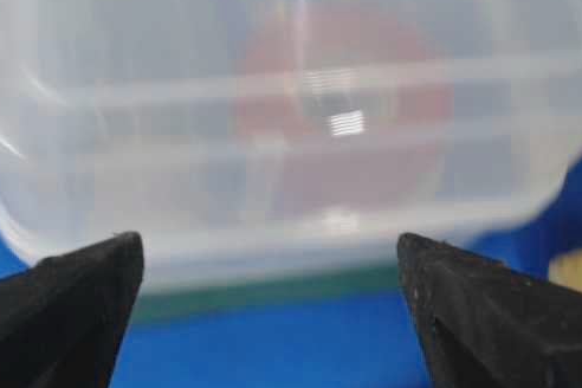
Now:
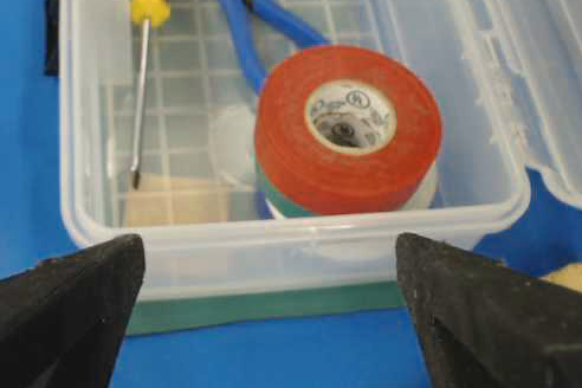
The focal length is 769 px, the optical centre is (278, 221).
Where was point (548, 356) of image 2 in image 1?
on the gripper
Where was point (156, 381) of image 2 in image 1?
[138, 379]
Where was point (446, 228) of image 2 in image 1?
[456, 223]
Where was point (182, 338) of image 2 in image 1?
[166, 331]
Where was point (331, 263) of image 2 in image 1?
[328, 252]
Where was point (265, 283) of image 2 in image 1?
[255, 271]
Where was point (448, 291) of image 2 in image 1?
on the gripper
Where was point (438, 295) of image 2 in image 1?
on the gripper
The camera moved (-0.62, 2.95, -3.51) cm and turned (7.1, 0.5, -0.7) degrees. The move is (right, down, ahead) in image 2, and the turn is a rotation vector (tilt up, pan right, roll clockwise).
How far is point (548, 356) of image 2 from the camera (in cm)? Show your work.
Match in image 1: it moves with the camera, so can't triangulate
Depth by eye ≈ 8.7 cm
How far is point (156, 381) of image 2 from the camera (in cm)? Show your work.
Match in image 1: (138, 379)
Lens distortion: small
Corrected for the turn = (138, 379) rotated by (-7.1, -0.5, 0.7) degrees = (124, 480)
Disparity in y = 480 - 381 = 99 px
Pixels from centre = 480 - 221 = 259 px
Depth = (focal length × move down - pixels from centre × move ahead) / disparity = (769 × 2.95 - 259 × (-3.51)) / 99 = (2268.55 - (-909.09)) / 99 = 3177.64 / 99 = 32.1 cm
